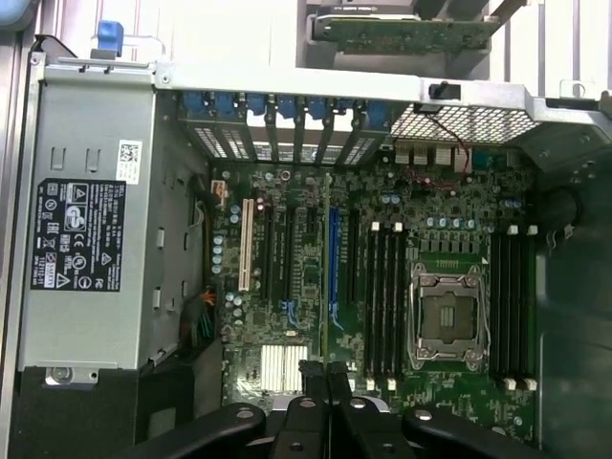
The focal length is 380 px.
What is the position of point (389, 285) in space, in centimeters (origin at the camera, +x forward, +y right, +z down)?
(36.5, 8.2, 5.0)

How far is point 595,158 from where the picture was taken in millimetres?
282

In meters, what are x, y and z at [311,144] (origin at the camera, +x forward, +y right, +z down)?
(0.308, 0.005, -0.073)

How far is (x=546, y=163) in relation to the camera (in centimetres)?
32.1

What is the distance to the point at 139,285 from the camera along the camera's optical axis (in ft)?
0.709

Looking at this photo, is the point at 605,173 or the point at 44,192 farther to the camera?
the point at 605,173

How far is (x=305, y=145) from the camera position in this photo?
31.2 centimetres

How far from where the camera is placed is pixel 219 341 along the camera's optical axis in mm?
327

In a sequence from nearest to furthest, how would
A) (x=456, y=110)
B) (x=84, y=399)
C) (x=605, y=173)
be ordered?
(x=84, y=399) → (x=456, y=110) → (x=605, y=173)

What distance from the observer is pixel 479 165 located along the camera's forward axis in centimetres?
37.6

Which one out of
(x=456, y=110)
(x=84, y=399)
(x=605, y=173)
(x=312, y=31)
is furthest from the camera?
(x=312, y=31)

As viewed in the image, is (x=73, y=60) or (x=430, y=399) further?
(x=430, y=399)

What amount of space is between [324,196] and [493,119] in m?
0.158

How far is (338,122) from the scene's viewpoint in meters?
0.267

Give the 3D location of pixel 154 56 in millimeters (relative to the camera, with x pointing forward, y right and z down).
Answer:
(255, -103, -121)

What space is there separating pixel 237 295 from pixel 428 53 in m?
0.306

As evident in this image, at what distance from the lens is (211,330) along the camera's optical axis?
334 mm

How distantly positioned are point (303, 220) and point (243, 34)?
20.9cm

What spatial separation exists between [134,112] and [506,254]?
1.149ft

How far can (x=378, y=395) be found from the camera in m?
0.358

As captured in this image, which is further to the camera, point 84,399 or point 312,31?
point 312,31

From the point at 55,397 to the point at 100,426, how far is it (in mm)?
30

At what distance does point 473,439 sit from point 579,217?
1.023ft
